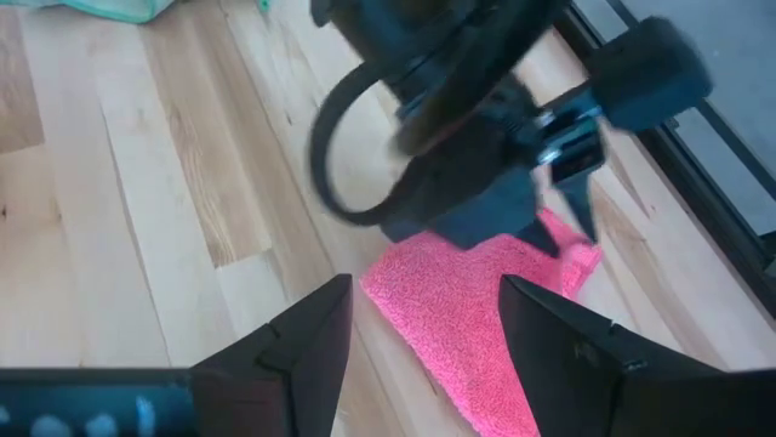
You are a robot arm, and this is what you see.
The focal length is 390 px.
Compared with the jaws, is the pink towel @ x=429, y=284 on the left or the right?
right

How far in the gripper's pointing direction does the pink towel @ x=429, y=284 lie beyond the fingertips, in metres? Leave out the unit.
0.167

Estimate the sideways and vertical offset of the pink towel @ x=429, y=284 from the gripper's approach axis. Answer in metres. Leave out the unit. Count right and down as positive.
[0.019, 0.094]

